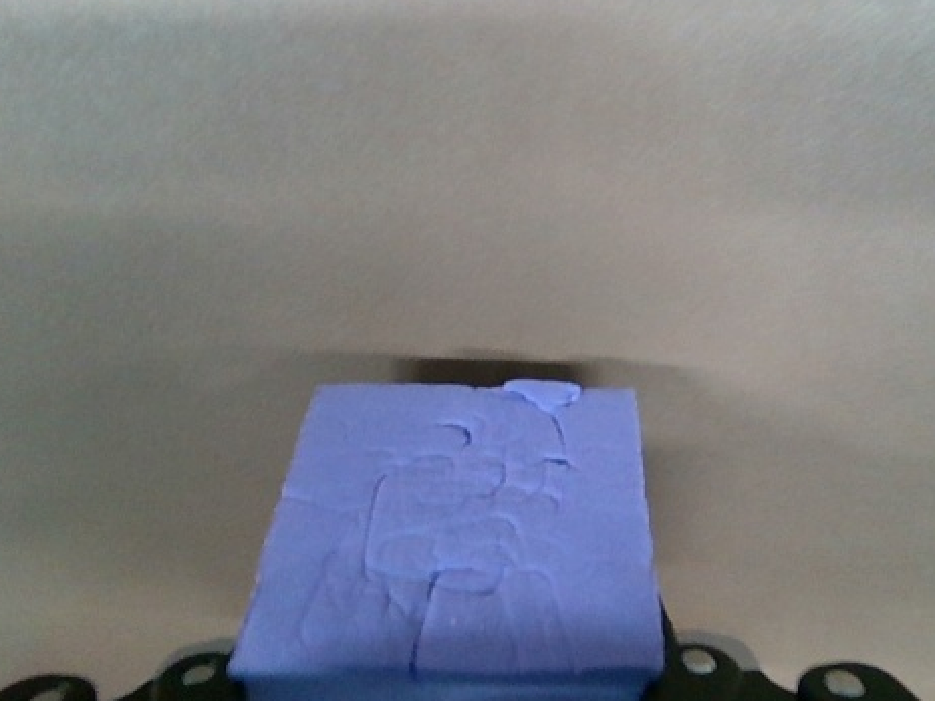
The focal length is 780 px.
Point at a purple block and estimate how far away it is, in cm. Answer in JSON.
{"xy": [452, 619], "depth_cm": 11.1}
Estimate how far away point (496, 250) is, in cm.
16.2
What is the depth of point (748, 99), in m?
0.147
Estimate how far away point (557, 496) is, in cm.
12.9
